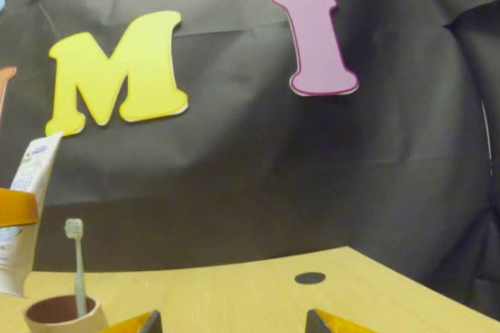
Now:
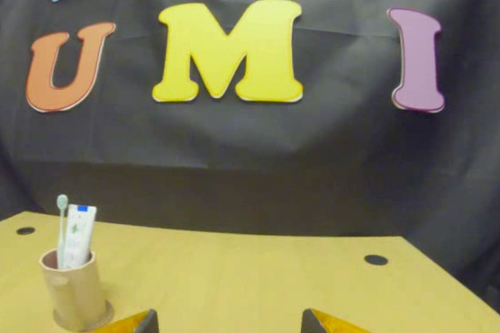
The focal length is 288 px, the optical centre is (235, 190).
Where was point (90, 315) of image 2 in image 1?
out of view
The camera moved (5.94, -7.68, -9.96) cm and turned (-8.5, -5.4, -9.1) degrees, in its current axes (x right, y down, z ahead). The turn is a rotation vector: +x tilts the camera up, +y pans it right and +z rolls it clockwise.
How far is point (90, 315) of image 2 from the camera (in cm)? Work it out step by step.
In image 1: out of view, so can't triangulate
Estimated depth ≈ 32.5 cm
